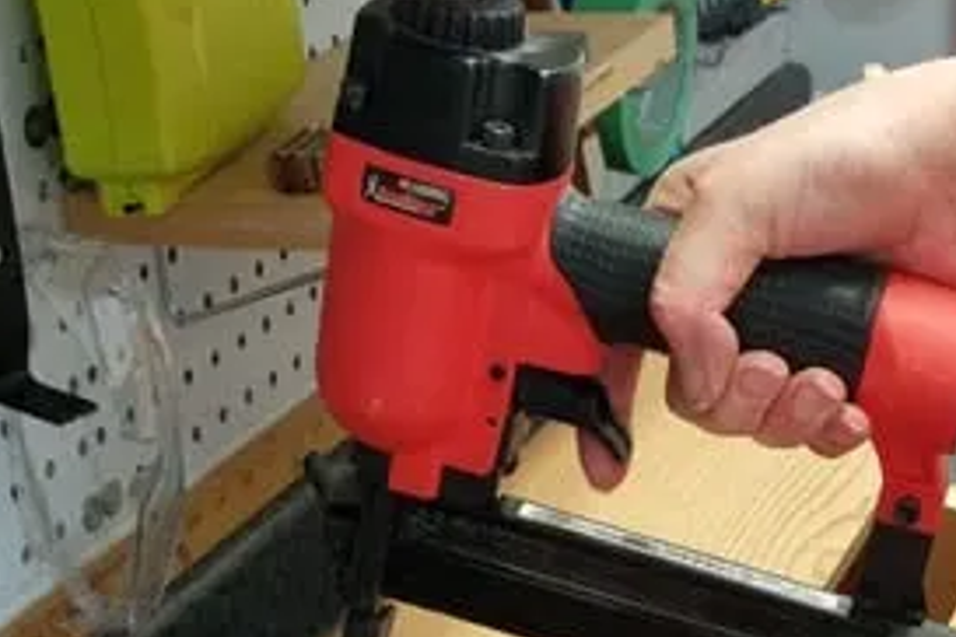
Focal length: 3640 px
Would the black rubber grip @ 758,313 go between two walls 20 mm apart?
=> no
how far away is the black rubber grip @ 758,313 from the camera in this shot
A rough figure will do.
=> 1186 mm
